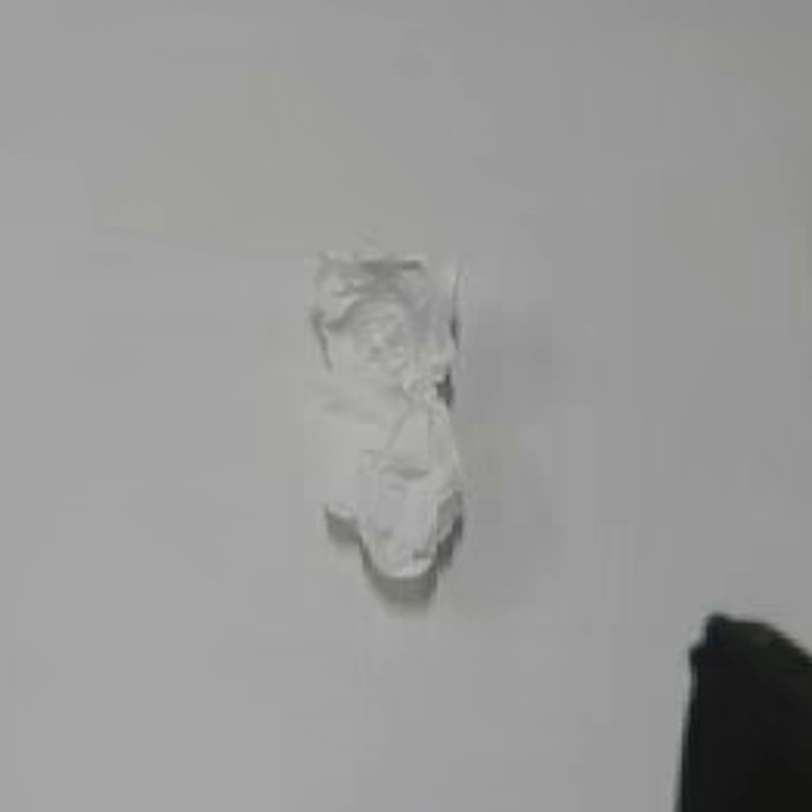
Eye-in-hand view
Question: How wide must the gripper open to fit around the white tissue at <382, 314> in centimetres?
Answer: 3.5 cm

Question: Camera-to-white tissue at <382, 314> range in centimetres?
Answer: 41.7 cm

